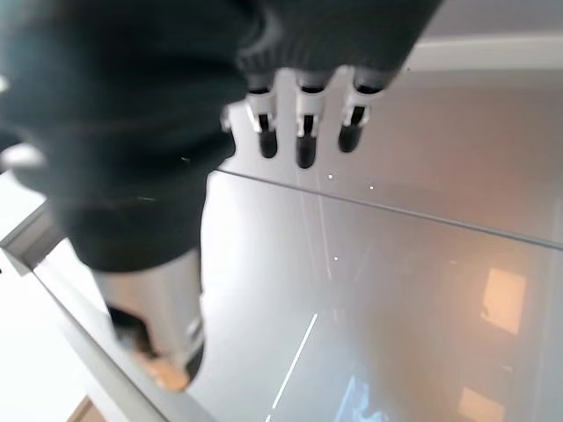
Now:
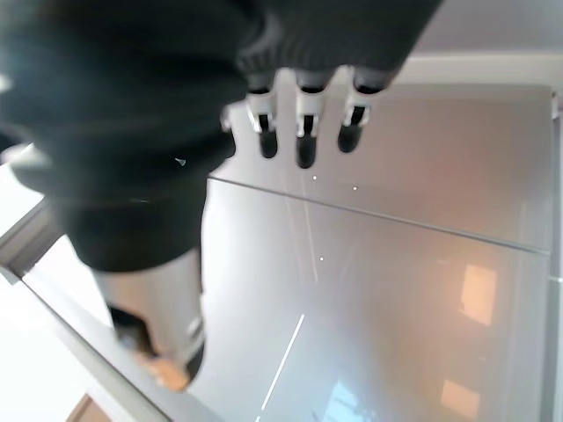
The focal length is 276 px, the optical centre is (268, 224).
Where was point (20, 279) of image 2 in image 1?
[31, 270]
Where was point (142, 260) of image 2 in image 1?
on the gripper
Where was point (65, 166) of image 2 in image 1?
on the gripper
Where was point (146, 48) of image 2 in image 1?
on the gripper
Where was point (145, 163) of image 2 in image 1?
on the gripper
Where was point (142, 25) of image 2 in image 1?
on the gripper
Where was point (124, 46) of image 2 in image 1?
on the gripper
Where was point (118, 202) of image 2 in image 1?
on the gripper
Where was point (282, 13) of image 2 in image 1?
on the gripper
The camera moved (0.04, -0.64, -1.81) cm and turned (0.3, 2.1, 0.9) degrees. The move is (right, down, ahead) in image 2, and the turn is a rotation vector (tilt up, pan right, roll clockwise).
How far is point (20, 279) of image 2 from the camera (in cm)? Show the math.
Same point in image 1: (31, 270)
Lens distortion: small
Corrected for the turn = (31, 270) rotated by (-0.3, -2.1, -0.9) degrees = (13, 277)
Parallax in x = 13 − 20 = -7 px, too small to triangulate
Depth by eye ≈ 84.2 cm
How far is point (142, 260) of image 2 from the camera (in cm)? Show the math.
Same point in image 1: it moves with the camera, so can't triangulate
Depth by eye ≈ 5.7 cm
